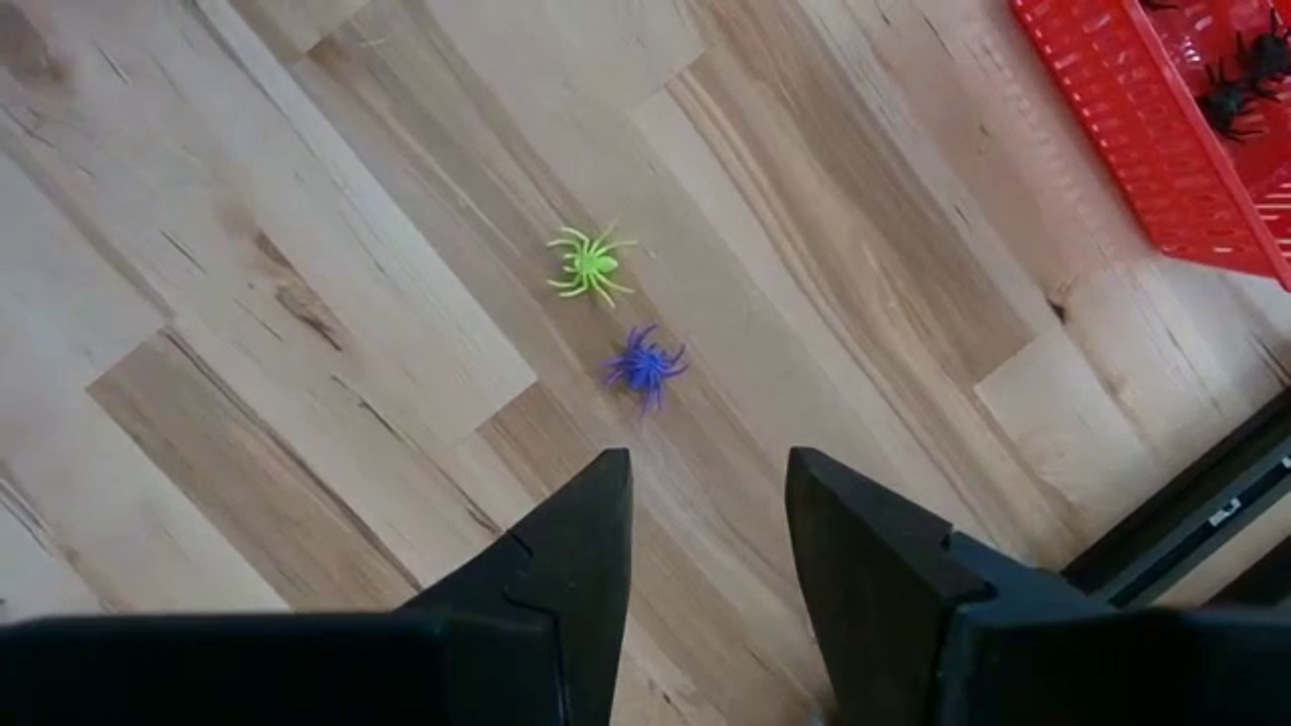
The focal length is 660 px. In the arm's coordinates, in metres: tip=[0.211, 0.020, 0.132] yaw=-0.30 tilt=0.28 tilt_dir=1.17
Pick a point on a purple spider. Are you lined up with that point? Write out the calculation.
Purple spider: at (642, 366)
Spot straight below the gripper: (673, 380)
Offset right in the image: about -0.012 m
Offset up in the image: about 0.006 m
Image right, in the arm's axes = (cos(yaw), sin(yaw)) = (cos(-0.30), sin(-0.30)) = (0.955, -0.296)
Image up, in the arm's axes = (-sin(yaw), cos(yaw)) = (0.296, 0.955)
Move = offset right * image right + offset up * image up = -0.012 * (0.955, -0.296) + 0.006 * (0.296, 0.955) = (-0.010, 0.009) m
New position = tip + move = (0.211, 0.020) + (-0.010, 0.009) = (0.201, 0.029) m
Distance to move = sqrt((-0.010)^2 + 0.009^2) = 0.013 m
Lined up (within 0.02 m)? 0.013 < 0.02, so yes
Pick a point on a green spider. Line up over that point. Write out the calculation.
Green spider: at (594, 263)
Spot straight below the gripper: (673, 380)
Offset right in the image: about -0.031 m
Offset up in the image: about 0.045 m
Image right, in the arm's axes = (cos(yaw), sin(yaw)) = (cos(-0.30), sin(-0.30)) = (0.955, -0.296)
Image up, in the arm's axes = (-sin(yaw), cos(yaw)) = (0.296, 0.955)
Move = offset right * image right + offset up * image up = -0.031 * (0.955, -0.296) + 0.045 * (0.296, 0.955) = (-0.016, 0.052) m
New position = tip + move = (0.211, 0.020) + (-0.016, 0.052) = (0.195, 0.072) m
Distance to move = sqrt((-0.016)^2 + 0.052^2) = 0.054 m
Already lined up (within 0.02 m)? 0.054 >= 0.02, so no
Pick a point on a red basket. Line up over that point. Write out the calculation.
Red basket: at (1126, 53)
Spot straight below the gripper: (673, 380)
Offset right in the image: about 0.147 m
Offset up in the image: about 0.113 m
Image right, in the arm's axes = (cos(yaw), sin(yaw)) = (cos(-0.30), sin(-0.30)) = (0.955, -0.296)
Image up, in the arm's axes = (-sin(yaw), cos(yaw)) = (0.296, 0.955)
Move = offset right * image right + offset up * image up = 0.147 * (0.955, -0.296) + 0.113 * (0.296, 0.955) = (0.174, 0.064) m
New position = tip + move = (0.211, 0.020) + (0.174, 0.064) = (0.385, 0.084) m
Distance to move = sqrt(0.174^2 + 0.064^2) = 0.185 m
Already lined up (within 0.02 m)? 0.185 >= 0.02, so no
